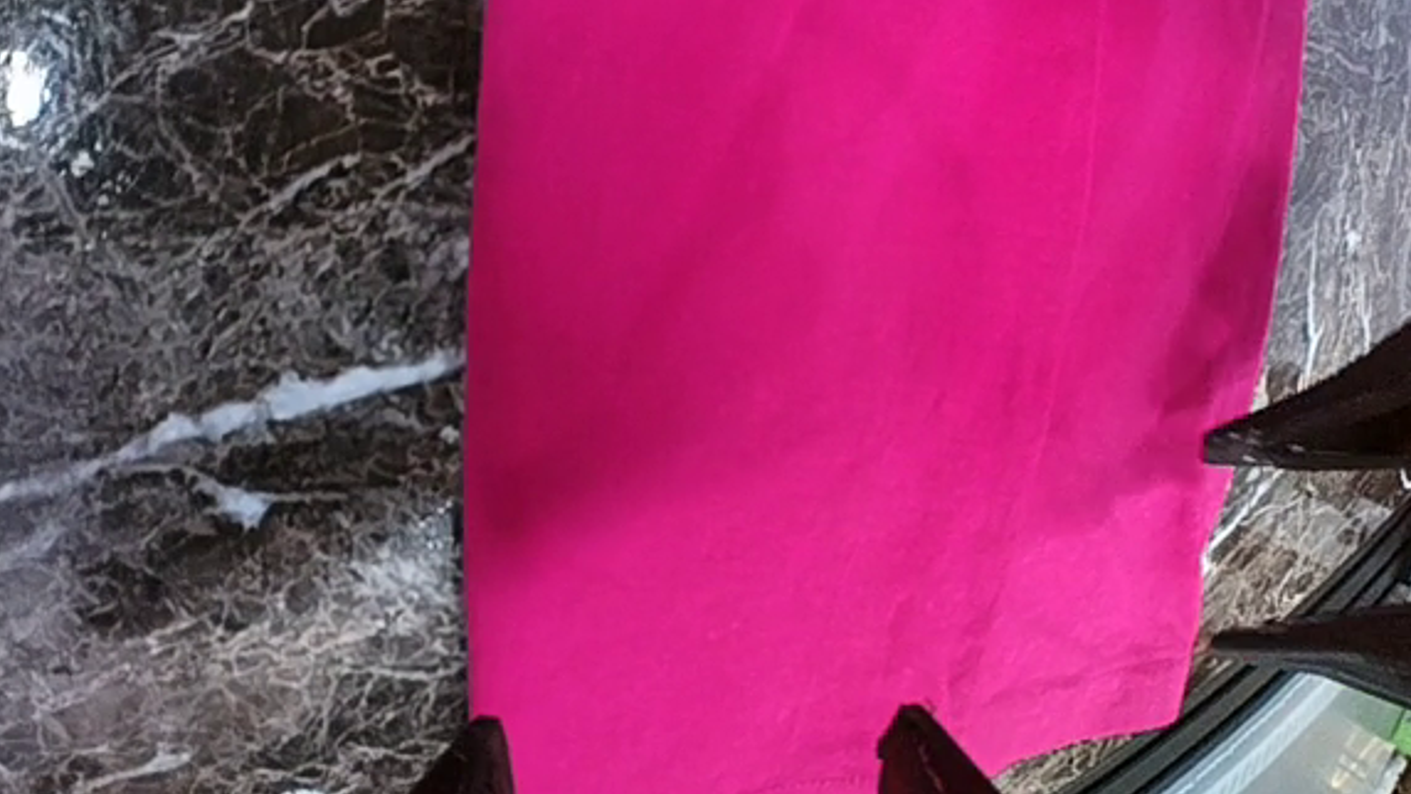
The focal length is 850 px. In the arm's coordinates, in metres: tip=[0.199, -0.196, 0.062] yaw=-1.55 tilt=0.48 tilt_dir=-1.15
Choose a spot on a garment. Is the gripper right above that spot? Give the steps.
Garment: pixel (894, 16)
Going straight down, the gripper lands at: (577, 581)
Offset right in the image ~ 0.059 m
Offset up in the image ~ 0.089 m
Image right, in the arm's axes = (cos(yaw), sin(yaw)) = (cos(-1.55), sin(-1.55)) = (0.021, -1.000)
Image up, in the arm's axes = (-sin(yaw), cos(yaw)) = (1.000, 0.021)
Move = offset right * image right + offset up * image up = 0.059 * (0.021, -1.000) + 0.089 * (1.000, 0.021) = (0.090, -0.057) m
Goal = tip + move = (0.199, -0.196) + (0.090, -0.057) = (0.289, -0.253) m
Length of the move = sqrt(0.090**2 + (-0.057)**2) = 0.107 m
Lined up (within 0.02 m)? 0.107 >= 0.02, so no
